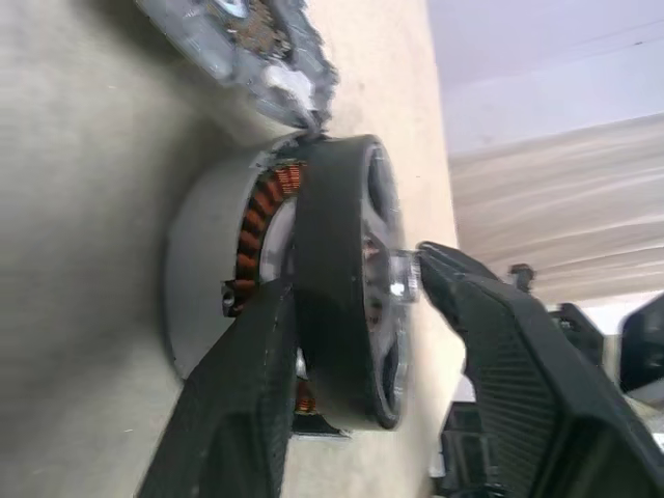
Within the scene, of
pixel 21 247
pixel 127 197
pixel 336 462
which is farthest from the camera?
pixel 336 462

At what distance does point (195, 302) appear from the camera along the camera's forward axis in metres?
0.094

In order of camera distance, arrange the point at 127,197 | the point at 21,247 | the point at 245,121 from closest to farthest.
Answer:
1. the point at 21,247
2. the point at 127,197
3. the point at 245,121

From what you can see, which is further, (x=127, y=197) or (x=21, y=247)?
(x=127, y=197)

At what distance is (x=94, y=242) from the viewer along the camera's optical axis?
0.271ft

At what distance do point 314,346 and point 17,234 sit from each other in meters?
0.061

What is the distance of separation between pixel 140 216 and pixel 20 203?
0.025 m

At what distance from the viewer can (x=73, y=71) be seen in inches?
3.18

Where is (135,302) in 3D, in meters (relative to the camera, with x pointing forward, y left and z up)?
(0.090, 0.043, -0.011)

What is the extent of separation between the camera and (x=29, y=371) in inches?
2.74

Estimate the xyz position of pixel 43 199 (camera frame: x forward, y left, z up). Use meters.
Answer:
(0.074, 0.052, 0.010)

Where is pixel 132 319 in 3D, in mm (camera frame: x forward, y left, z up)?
(89, 43, -15)

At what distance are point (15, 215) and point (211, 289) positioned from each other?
39 mm

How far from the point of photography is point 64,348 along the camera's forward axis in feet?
0.247

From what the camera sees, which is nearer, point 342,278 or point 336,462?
point 342,278

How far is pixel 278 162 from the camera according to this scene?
0.341ft

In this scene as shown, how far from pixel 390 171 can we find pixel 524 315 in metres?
0.083

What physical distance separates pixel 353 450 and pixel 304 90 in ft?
0.495

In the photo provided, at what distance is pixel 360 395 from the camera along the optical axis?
0.299ft

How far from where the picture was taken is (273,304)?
88mm

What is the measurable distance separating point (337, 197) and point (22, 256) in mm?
65

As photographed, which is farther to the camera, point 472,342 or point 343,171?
point 343,171

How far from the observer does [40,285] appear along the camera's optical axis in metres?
0.072
